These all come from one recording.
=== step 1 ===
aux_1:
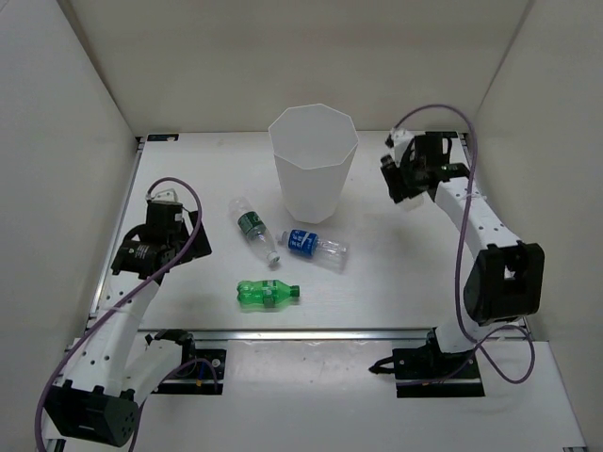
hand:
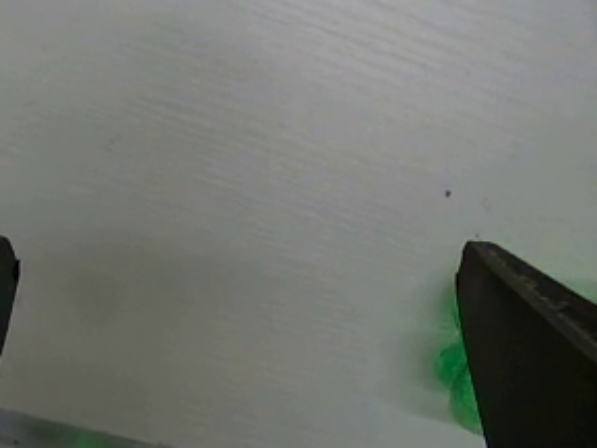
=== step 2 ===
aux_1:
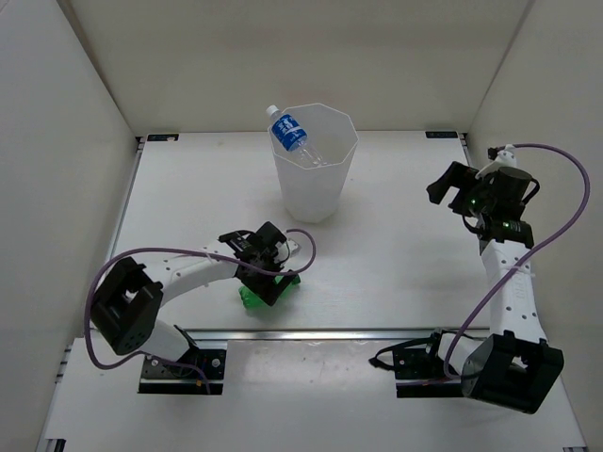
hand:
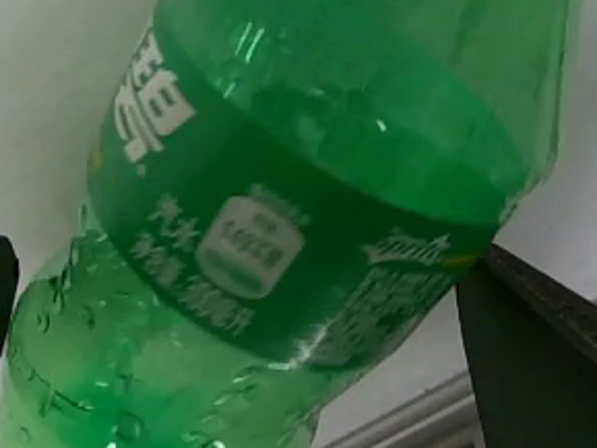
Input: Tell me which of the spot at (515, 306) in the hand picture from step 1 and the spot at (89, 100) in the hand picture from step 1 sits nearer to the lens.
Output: The spot at (515, 306) in the hand picture from step 1 is nearer the lens.
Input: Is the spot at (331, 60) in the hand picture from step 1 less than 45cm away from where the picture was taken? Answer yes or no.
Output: Yes.
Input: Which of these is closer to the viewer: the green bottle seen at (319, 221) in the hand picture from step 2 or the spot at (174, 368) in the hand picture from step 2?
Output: It's the green bottle seen at (319, 221) in the hand picture from step 2.
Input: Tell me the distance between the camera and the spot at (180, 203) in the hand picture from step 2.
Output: That's 10.7cm.
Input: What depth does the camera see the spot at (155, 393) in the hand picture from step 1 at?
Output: Around 32.6cm.
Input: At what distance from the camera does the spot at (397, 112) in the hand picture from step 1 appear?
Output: Approximately 30.7cm.
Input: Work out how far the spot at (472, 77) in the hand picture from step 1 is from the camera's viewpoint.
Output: About 30.7cm from the camera.
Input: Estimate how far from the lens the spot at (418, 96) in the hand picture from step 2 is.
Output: Depth: 9.9cm.
